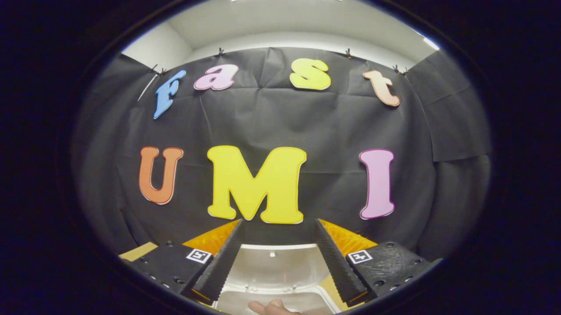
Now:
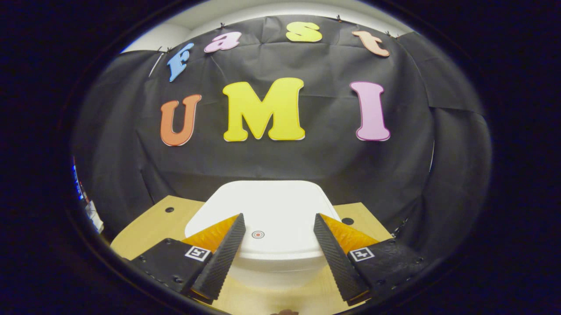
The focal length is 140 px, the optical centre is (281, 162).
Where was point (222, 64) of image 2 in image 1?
[210, 113]
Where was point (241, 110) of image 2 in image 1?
[228, 185]
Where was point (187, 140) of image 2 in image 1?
[167, 201]
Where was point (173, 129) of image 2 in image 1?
[152, 183]
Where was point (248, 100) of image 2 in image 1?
[237, 172]
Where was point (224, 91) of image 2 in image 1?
[209, 154]
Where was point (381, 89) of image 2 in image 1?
[391, 156]
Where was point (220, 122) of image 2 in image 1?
[204, 192]
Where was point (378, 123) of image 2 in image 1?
[385, 198]
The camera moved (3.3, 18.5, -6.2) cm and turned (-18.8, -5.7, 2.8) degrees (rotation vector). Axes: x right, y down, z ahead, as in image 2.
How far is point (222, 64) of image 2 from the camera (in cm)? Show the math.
In image 1: (210, 113)
Lens distortion: too large to triangulate
Depth by eye ≈ 47.5 cm
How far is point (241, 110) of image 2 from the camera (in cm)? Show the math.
In image 1: (228, 185)
Lens distortion: too large to triangulate
Depth by eye ≈ 52.9 cm
